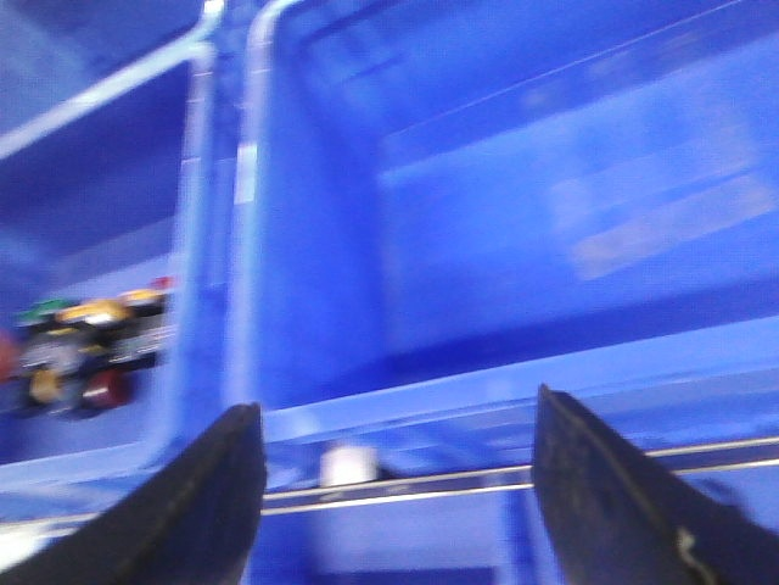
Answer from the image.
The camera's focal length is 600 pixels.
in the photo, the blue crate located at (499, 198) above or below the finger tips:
above
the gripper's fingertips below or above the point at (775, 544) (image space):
above
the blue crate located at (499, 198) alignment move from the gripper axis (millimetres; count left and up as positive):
-87, -39
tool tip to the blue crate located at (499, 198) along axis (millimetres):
383
